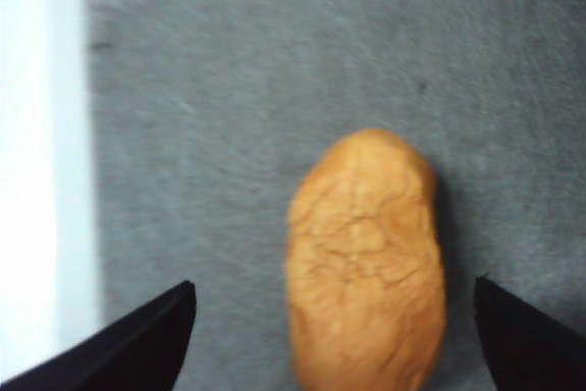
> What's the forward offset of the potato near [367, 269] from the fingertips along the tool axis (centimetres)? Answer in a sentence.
Along the tool axis, the potato near [367, 269] sits beyond the tool tip by 1.6 cm.
